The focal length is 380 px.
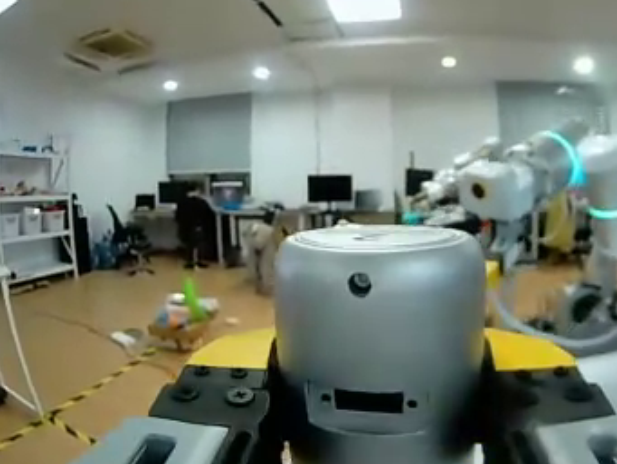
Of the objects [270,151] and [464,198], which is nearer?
[464,198]

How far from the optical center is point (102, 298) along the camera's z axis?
3448mm

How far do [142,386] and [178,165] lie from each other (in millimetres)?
3937

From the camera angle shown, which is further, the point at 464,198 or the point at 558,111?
the point at 558,111

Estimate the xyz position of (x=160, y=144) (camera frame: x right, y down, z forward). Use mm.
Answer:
(-2369, -1262, 5607)

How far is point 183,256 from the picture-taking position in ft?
17.566

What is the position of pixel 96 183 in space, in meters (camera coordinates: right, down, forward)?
(-2.914, -0.510, 4.641)

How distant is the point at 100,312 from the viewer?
10.002ft

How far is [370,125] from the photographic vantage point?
4.616 m

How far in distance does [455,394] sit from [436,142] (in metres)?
4.754

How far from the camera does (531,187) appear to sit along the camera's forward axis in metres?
0.428

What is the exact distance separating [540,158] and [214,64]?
4.377 m

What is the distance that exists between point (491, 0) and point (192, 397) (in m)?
3.460

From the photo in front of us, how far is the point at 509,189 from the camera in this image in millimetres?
413

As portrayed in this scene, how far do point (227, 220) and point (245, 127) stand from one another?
1.250m

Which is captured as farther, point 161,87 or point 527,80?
point 161,87

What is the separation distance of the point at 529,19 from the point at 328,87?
8.784 ft

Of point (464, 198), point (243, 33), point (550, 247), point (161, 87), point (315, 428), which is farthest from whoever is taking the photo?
point (161, 87)

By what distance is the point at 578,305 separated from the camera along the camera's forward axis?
192.9cm

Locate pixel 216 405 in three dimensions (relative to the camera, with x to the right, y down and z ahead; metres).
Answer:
(-0.021, 0.038, 0.076)

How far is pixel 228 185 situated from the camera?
502.8 cm

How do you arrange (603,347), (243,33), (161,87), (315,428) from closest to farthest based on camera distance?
(315,428)
(603,347)
(243,33)
(161,87)

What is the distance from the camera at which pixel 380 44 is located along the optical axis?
11.666ft
